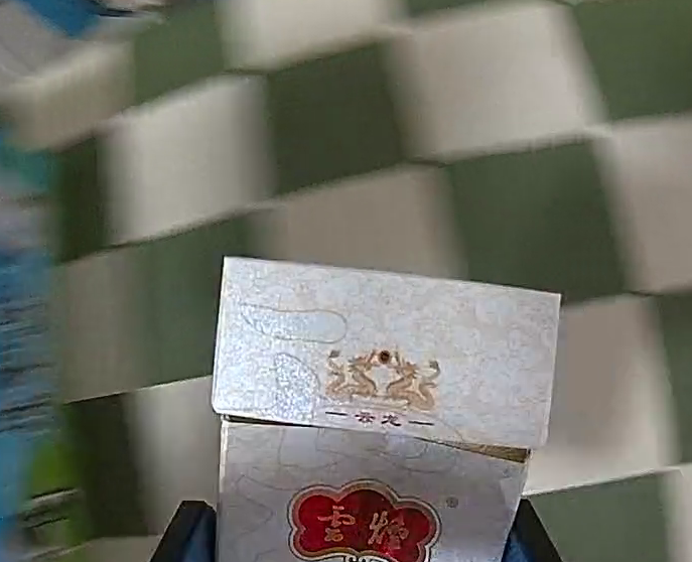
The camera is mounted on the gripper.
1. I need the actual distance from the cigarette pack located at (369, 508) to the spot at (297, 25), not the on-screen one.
0.288m
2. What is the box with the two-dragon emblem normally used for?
Holding cigarettes
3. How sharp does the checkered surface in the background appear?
Blurred and out of focus
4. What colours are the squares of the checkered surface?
Green and off-white
